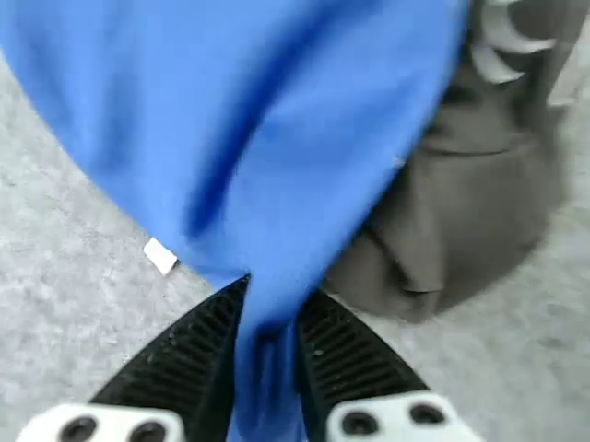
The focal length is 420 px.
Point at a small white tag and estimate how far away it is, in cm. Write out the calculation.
Location: (159, 255)
Endpoints: (146, 243), (173, 269)
Apparent span = √((173 - 146)² + (269 - 243)²) = 37 px
Actual span ≈ 1.4 cm
Depth = focal length × actual span / apparent span = 420 × 1.4 / 37 = 15.9 cm
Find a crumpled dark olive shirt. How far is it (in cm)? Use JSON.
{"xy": [462, 211], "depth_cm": 14.3}
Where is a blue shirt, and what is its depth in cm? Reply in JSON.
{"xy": [249, 120], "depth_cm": 13.4}
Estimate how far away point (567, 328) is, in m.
0.16
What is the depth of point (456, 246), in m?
0.15
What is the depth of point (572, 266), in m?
0.16
